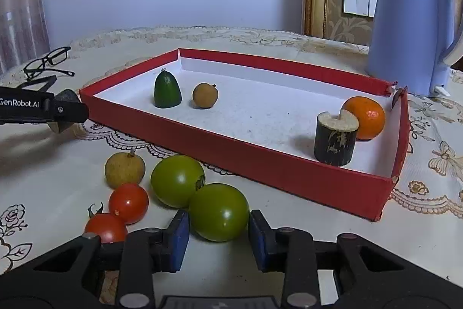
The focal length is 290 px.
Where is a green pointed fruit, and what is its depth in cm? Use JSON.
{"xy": [167, 95], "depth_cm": 30.3}
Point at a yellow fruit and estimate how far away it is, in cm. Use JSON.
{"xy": [123, 167], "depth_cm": 19.2}
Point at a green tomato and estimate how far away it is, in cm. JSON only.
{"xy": [218, 210], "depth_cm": 14.4}
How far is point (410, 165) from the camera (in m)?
0.207
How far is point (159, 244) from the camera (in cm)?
9.6
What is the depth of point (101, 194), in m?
0.199
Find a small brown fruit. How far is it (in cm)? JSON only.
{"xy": [206, 93], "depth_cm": 29.2}
